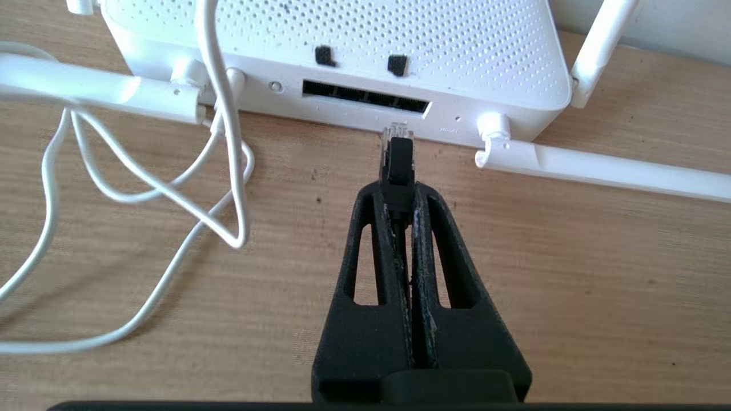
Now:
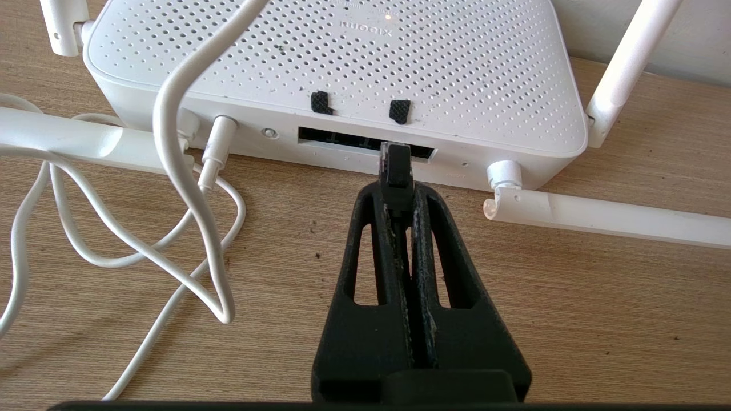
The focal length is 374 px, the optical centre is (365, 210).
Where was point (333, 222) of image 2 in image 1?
[332, 171]
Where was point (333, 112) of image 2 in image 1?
[336, 64]
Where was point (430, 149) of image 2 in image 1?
[425, 103]
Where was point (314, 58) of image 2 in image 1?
[317, 16]
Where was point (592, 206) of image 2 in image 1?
[574, 156]
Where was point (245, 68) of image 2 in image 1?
[253, 23]
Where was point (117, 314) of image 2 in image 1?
[135, 247]
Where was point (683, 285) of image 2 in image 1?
[658, 236]
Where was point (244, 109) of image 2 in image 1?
[253, 61]
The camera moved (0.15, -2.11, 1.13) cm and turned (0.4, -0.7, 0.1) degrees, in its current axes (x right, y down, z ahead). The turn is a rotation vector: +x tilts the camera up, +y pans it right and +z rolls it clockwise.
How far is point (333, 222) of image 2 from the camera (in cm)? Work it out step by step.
Match in image 1: (332, 171)
Lens distortion: small
Without the rotation = (332, 171) rotated by (-0.4, 0.7, -0.1) degrees = (337, 174)
Parallax in y = 174 − 222 = -48 px
Pixels from centre = 174 − 210 = -36 px
Depth = (focal length × move down − pixels from centre × move ahead) ÷ parallax = (374 × (-2.11) − (-36) × 1.13) ÷ (-48) = (-789.14 − (-40.68)) ÷ (-48) = -748.46 ÷ (-48) = 15.6 cm
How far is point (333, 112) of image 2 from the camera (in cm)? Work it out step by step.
Match in image 1: (336, 64)
Lens distortion: small
Without the rotation = (336, 64) rotated by (-0.4, 0.7, -0.1) degrees = (340, 67)
Parallax in y = 67 − 112 = -45 px
Pixels from centre = 67 − 210 = -143 px
Depth = (focal length × move down − pixels from centre × move ahead) ÷ parallax = (374 × (-2.11) − (-143) × 1.13) ÷ (-45) = (-789.14 − (-161.59)) ÷ (-45) = -627.55 ÷ (-45) = 13.9 cm
